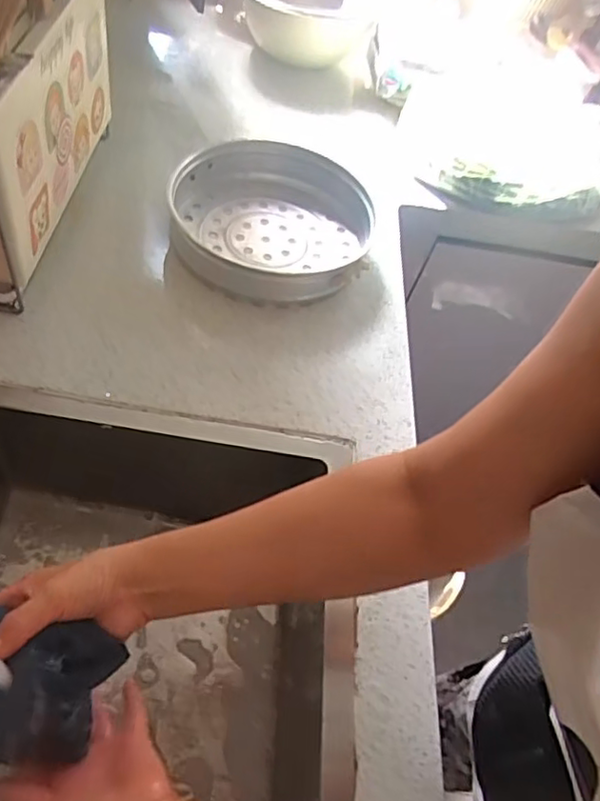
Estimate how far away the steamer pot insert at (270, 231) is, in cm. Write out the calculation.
Edge pixels: (169, 221), (375, 221)
Actual size ≈ 25.8 cm
Apparent size = 375 - 169 = 206 px
Focal length ≈ 610 px
Depth = focal length · actual size / apparent size = 610 · 25.8 / 206 = 76.4 cm
